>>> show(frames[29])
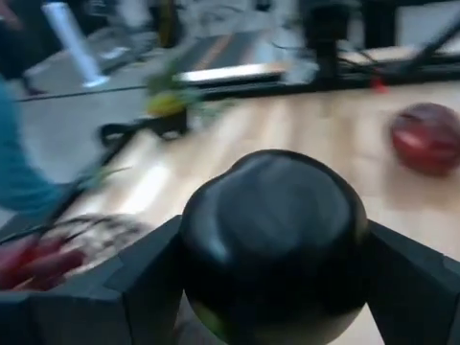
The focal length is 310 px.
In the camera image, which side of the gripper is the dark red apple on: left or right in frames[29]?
right
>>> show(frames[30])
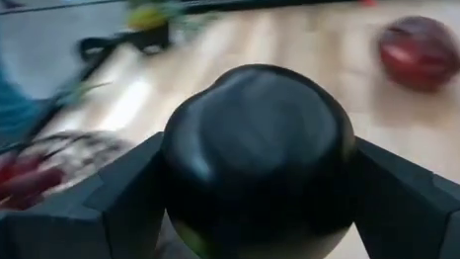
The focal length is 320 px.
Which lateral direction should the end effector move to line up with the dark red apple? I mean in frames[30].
right
